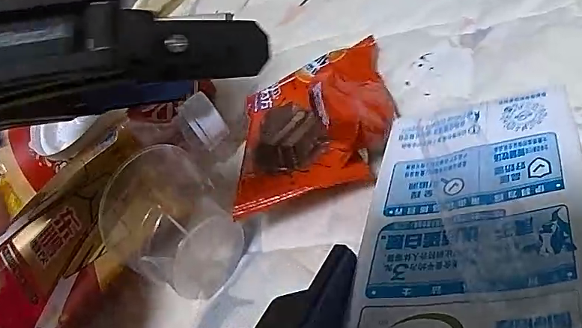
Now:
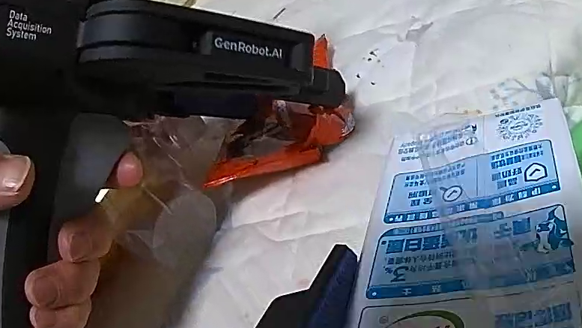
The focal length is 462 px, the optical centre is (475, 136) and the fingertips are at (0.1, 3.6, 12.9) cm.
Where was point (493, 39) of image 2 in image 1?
[564, 55]
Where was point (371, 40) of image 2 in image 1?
[419, 42]
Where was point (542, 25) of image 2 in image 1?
out of view
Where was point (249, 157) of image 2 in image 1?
[284, 171]
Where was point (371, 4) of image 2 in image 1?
[415, 0]
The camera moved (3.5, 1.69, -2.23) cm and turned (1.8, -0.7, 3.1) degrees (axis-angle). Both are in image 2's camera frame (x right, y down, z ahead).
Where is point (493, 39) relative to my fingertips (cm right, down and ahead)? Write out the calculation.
Match in image 1: (564, 55)
Lens distortion: small
With the camera's turn undone = (564, 55) rotated by (-1.8, 0.7, -3.1) degrees = (565, 65)
Shift in x = 565 − 493 = 72 px
Pixels from centre = 565 − 475 = 90 px
Depth = (focal length × move right − pixels from centre × move ahead) ÷ shift = (462 × 3.5 − 90 × (-2.23)) ÷ 72 = (1617 − (-200.7)) ÷ 72 = 1817.7 ÷ 72 = 25.2 cm
Right of the camera = (x − centre x) × depth ÷ focal length = (493 − 475) × 25.2 ÷ 462 = 1.0 cm
Down from the camera = (y − centre y) × depth ÷ focal length = (39 − 136) × 25.2 ÷ 462 = -5.3 cm
From the fingertips = (right, down, depth) − fingertips = (1.0, -5.3, 25.2) − (0.1, 3.6, 12.9) = (0.9, -8.9, 12.3) cm
Is that point where the fingertips would close? no
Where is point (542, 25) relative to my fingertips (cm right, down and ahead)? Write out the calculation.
Match in image 1: out of view, so can't triangulate
Depth ≈ 24.4 cm
Right of the camera ≈ 3.7 cm
Down from the camera ≈ -6.0 cm
From the fingertips = (right, down, depth) − fingertips = (3.7, -6.0, 24.4) − (0.1, 3.6, 12.9) = (3.6, -9.6, 11.5) cm
Is that point where the fingertips would close? no
